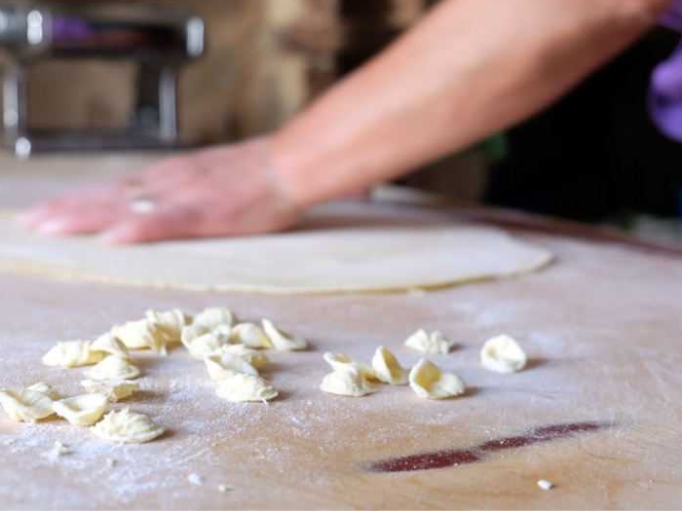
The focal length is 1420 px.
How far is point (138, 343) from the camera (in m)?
0.618
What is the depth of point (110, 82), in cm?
164.3
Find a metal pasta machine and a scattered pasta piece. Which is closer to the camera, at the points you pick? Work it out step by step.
Metal pasta machine: pixel (81, 37), depth: about 130.2 cm
Scattered pasta piece: pixel (128, 427), depth: about 53.6 cm
Depths: 53.6 < 130.2
Answer: scattered pasta piece
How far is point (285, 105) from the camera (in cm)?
148.9
